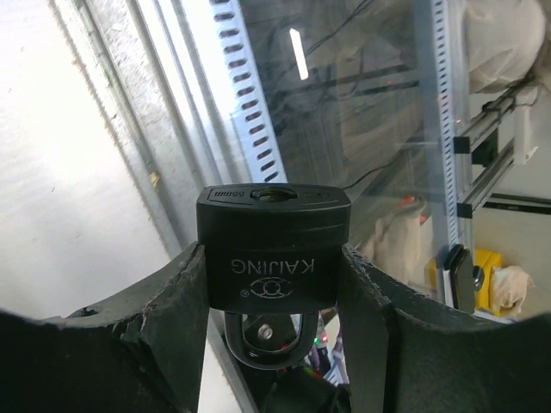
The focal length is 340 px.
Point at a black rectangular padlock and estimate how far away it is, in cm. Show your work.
Pixel: (272, 238)
Endpoints: (205, 249), (340, 249)
Apparent size = 340 − 205 = 135 px
Real size ≈ 5.1 cm
Distance = focal length × real size / apparent size = 340 × 5.1 / 135 = 12.8 cm
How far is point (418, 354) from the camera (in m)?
0.060
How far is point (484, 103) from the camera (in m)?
0.684
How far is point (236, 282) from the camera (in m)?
0.128
